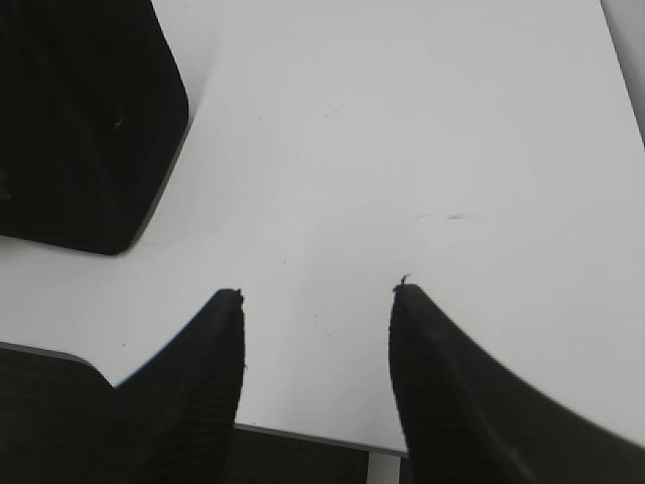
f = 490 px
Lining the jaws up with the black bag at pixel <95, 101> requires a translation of 14.3 centimeters left and 1.1 centimeters up.
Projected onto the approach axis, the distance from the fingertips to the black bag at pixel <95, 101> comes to 23.4 centimeters.
